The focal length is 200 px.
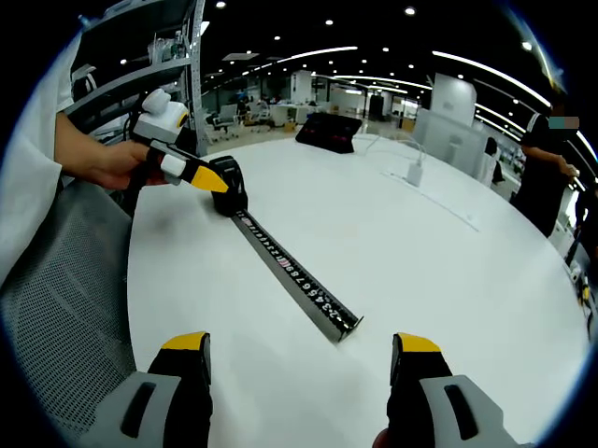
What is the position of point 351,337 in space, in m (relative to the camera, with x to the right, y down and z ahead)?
(0.045, 0.090, 0.156)

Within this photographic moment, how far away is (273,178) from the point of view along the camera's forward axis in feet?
1.37

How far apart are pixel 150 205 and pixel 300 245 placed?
0.36 m

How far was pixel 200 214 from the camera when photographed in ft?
1.03

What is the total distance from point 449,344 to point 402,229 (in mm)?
190

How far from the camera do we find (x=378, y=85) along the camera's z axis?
420.7cm

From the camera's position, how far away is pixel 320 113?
2.096ft

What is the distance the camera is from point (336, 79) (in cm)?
440.6

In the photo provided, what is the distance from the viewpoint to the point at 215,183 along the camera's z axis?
25.4 centimetres

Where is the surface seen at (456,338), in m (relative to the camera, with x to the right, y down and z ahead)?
(0.163, 0.107, 0.139)

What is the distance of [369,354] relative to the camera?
0.14 m

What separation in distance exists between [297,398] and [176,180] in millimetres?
297

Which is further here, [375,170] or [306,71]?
[306,71]

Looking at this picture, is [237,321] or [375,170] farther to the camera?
[375,170]

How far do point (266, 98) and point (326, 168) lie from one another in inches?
222.46

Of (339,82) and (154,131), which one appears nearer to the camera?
(154,131)

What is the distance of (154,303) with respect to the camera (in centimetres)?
17.2

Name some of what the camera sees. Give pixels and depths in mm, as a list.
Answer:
- blade [285, 266]: 212 mm
